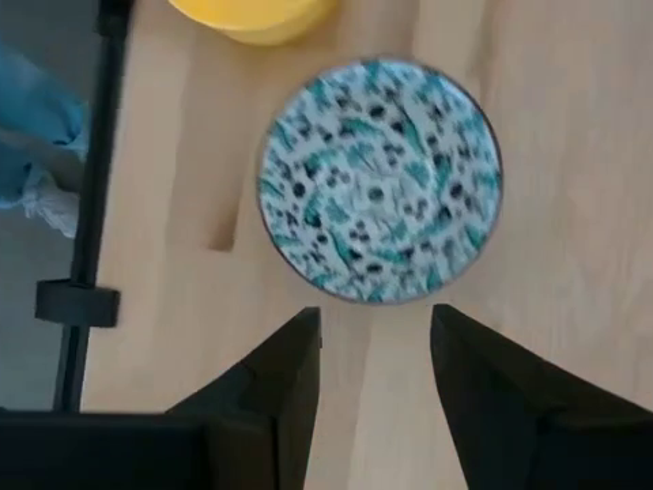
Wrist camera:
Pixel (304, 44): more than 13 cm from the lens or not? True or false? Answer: true
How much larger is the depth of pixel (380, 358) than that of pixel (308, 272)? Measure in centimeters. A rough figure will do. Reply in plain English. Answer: Around 5 cm, I think.
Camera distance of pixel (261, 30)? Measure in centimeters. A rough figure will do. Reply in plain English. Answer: 24 cm, roughly.
